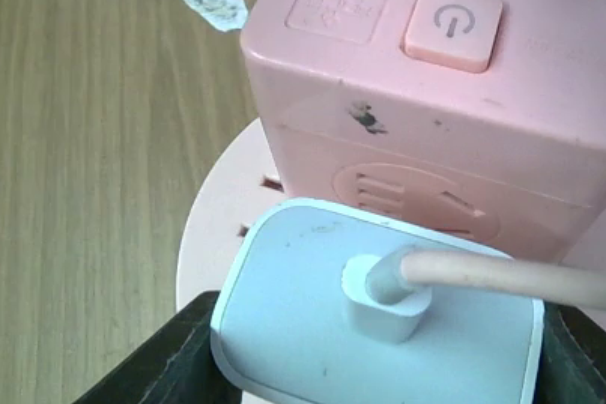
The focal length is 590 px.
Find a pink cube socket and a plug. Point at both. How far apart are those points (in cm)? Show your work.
Pink cube socket: at (453, 39), depth ≈ 7.9 cm
Plug: at (447, 392), depth ≈ 7.2 cm
Difference in the image plane ≈ 4.5 cm
Depth difference = 7.9 − 7.2 = 0.7 cm
Straight-line distance = √(difference in the image plane² + depth difference²) = √(4.5² + 0.7²) = 4.6 cm
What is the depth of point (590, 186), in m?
0.08
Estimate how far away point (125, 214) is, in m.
0.19
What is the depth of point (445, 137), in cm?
8.2
